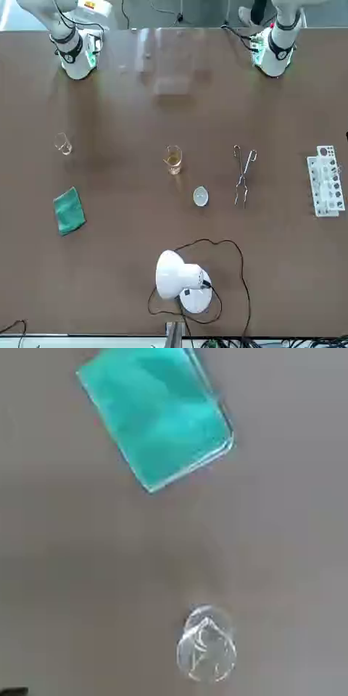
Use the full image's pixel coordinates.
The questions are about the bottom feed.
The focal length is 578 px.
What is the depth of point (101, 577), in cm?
63.4
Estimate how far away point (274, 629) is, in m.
0.647
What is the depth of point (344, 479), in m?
0.622
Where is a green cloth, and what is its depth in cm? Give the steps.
Location: (155, 409)
Opposite edges: (109, 431), (207, 377)
Apparent size = sqrt((207 - 109)^2 + (431 - 377)^2) = 112 px
True size ≈ 11.5 cm
Depth = focal length * true size / apparent size = 578 * 11.5 / 112 = 59.3 cm
